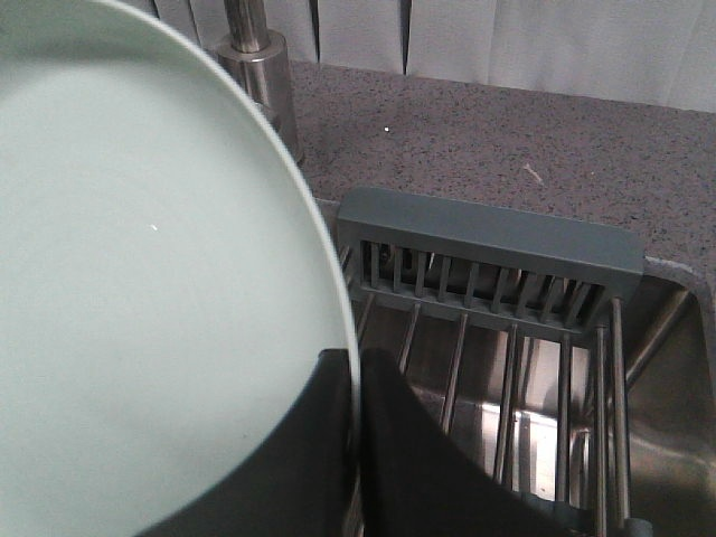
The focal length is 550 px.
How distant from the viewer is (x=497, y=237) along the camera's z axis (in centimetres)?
35.3

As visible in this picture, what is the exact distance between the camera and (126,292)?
15.1 centimetres

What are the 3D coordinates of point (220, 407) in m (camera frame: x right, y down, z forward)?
(-0.035, 0.040, 0.144)

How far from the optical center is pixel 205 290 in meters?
0.143

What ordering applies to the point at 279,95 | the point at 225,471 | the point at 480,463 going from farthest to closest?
1. the point at 279,95
2. the point at 480,463
3. the point at 225,471

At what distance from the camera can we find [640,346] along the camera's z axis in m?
0.371

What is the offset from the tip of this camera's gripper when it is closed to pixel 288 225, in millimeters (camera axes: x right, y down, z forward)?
(-17, -37, 12)

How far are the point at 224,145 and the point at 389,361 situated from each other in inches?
2.70

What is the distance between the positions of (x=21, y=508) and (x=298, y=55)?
0.449 m

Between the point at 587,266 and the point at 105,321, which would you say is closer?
the point at 105,321

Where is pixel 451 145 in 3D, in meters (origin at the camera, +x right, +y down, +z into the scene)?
(0.072, -0.083, 0.427)

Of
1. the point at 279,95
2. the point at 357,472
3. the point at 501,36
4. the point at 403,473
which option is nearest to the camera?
the point at 403,473

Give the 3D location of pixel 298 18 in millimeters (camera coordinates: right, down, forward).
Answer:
(-53, -210, 496)

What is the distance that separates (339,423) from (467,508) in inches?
1.10

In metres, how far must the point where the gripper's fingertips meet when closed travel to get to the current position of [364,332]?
0.284

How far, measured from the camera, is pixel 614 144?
16.56 inches

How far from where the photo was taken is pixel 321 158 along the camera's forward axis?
0.421 meters

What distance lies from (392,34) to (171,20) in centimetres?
21.9

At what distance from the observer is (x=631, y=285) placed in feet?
1.117

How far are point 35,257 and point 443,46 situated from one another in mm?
395

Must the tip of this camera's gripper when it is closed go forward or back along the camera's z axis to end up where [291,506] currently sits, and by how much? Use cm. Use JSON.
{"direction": "back", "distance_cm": 5.7}

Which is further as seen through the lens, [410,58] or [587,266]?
[410,58]

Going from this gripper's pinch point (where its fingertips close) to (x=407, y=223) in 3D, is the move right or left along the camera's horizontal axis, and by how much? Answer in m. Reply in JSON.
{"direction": "right", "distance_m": 0.033}

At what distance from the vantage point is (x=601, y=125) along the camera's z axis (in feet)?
1.437

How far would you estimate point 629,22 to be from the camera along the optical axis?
41.7 centimetres

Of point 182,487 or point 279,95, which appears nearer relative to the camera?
point 182,487

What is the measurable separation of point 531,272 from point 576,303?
0.125 ft
